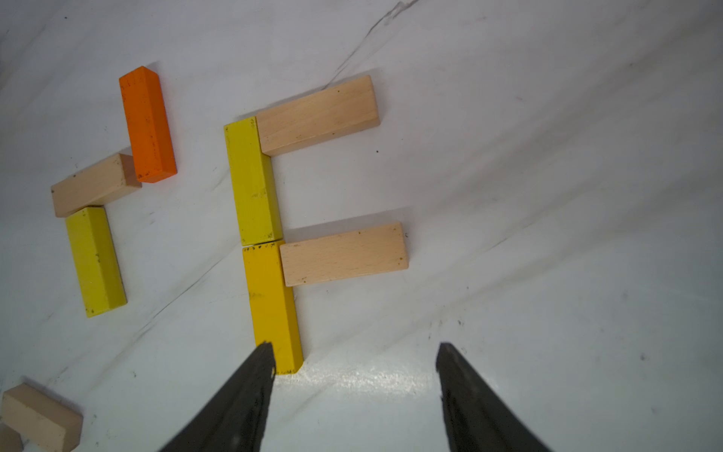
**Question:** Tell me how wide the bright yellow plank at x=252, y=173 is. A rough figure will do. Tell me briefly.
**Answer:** It measures about 3 cm.

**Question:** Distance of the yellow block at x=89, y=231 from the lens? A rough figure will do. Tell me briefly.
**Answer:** That's 22 cm.

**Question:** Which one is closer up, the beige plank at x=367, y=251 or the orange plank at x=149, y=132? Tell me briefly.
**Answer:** The beige plank, by the look of it.

